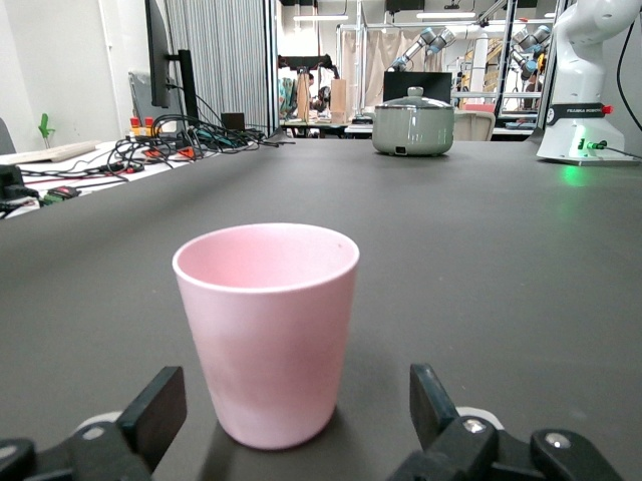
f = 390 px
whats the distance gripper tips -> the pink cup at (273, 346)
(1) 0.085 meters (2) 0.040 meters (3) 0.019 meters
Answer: (2)
